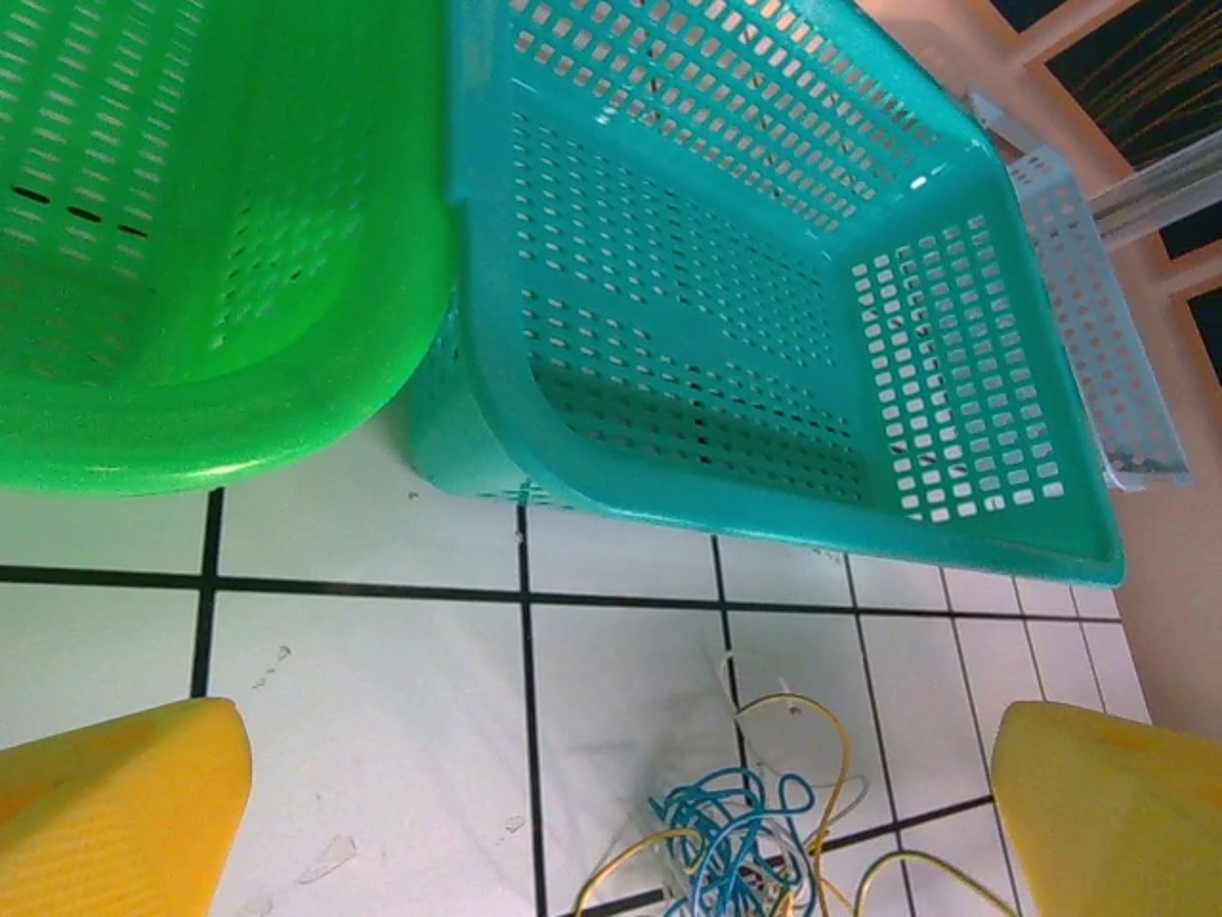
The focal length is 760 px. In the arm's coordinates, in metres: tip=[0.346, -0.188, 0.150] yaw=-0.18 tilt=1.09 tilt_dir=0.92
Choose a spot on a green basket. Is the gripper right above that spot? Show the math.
Green basket: at (226, 234)
Going straight down, the gripper lands at: (254, 778)
Error right in the picture ~ -0.041 m
Error up in the picture ~ 0.144 m
Picture right, in the arm's axes = (cos(yaw), sin(yaw)) = (cos(-0.18), sin(-0.18)) = (0.984, -0.179)
Picture up, in the arm's axes = (-sin(yaw), cos(yaw)) = (0.179, 0.984)
Move = error right * picture right + error up * picture up = -0.041 * (0.984, -0.179) + 0.144 * (0.179, 0.984) = (-0.015, 0.149) m
Goal = tip + move = (0.346, -0.188) + (-0.015, 0.149) = (0.331, -0.039) m
Distance to move = sqrt((-0.015)**2 + 0.149**2) = 0.150 m
Lined up (within 0.02 m)? 0.150 >= 0.02, so no
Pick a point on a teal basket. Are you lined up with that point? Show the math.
Teal basket: at (749, 310)
Going straight down, the gripper lands at: (254, 778)
Error right in the picture ~ 0.202 m
Error up in the picture ~ 0.235 m
Picture right, in the arm's axes = (cos(yaw), sin(yaw)) = (cos(-0.18), sin(-0.18)) = (0.984, -0.179)
Picture up, in the arm's axes = (-sin(yaw), cos(yaw)) = (0.179, 0.984)
Move = error right * picture right + error up * picture up = 0.202 * (0.984, -0.179) + 0.235 * (0.179, 0.984) = (0.241, 0.195) m
Goal = tip + move = (0.346, -0.188) + (0.241, 0.195) = (0.587, 0.007) m
Distance to move = sqrt(0.241**2 + 0.195**2) = 0.310 m
Lined up (within 0.02 m)? 0.310 >= 0.02, so no
